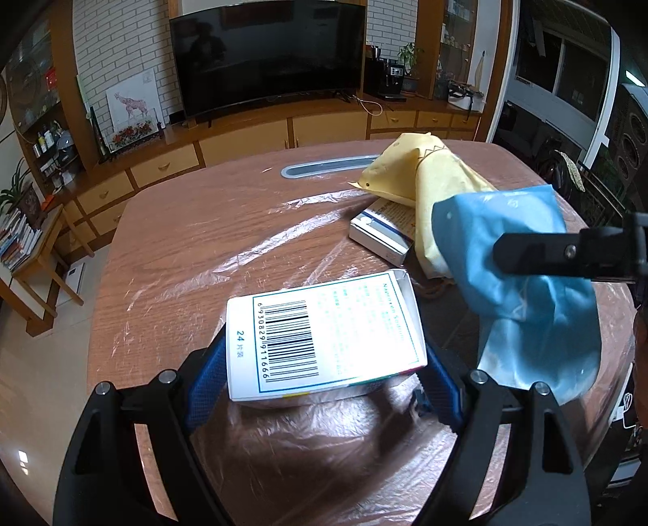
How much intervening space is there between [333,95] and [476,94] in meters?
1.434

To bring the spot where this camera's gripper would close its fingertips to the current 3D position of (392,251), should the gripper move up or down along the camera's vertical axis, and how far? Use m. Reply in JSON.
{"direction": "up", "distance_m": 0.045}

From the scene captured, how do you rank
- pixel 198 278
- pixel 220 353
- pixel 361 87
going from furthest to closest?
pixel 361 87, pixel 198 278, pixel 220 353

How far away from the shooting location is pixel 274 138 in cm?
138.4

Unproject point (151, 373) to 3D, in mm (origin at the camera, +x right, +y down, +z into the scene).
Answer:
(-112, 71, 124)

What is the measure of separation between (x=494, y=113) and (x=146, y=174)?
301.3cm

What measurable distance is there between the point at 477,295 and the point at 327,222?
0.139m

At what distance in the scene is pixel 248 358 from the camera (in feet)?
0.269

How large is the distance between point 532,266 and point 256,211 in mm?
214

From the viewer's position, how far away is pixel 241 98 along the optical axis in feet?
4.077

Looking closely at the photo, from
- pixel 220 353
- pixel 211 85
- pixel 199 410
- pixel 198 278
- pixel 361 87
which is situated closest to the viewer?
pixel 199 410

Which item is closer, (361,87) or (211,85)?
(211,85)

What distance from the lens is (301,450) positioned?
104 mm

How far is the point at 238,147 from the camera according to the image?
52.18 inches

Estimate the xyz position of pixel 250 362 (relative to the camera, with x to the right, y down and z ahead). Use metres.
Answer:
(-0.025, 0.035, 0.081)

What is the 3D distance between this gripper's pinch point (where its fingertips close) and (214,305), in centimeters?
8.0

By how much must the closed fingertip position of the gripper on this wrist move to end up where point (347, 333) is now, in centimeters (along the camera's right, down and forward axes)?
(0.9, -1.0, -4.4)

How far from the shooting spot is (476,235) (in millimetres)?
103

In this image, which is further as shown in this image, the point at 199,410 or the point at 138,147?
the point at 138,147

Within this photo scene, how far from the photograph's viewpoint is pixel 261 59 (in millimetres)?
1088

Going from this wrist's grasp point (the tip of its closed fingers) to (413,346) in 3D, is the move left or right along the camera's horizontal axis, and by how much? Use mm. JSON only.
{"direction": "right", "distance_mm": 34}

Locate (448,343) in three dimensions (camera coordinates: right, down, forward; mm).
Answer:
(83, 51, 142)

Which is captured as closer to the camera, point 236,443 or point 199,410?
point 199,410

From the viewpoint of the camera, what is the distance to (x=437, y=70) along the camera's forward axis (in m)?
1.634

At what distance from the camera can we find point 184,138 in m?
1.150

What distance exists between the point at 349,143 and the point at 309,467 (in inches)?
13.95

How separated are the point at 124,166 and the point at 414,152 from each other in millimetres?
1604
